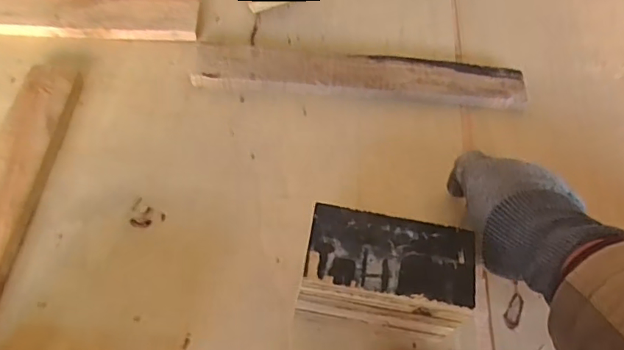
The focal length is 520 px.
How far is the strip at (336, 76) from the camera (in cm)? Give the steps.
Endpoints: (195, 65), (526, 88)
Real size ≈ 35.2 cm
Size in the image = sqrt((526 - 195)^2 + (88 - 65)^2) = 332 px
Distance from the camera = focal length * real size / size in the image = 520 * 35.2 / 332 = 55.1 cm
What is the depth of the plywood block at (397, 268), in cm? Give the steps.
Endpoints: (305, 258), (475, 289)
Real size ≈ 13.0 cm
Size in the image = sqrt((475 - 305)^2 + (289 - 258)^2) = 173 px
Distance from the camera = focal length * real size / size in the image = 520 * 13.0 / 173 = 39.1 cm
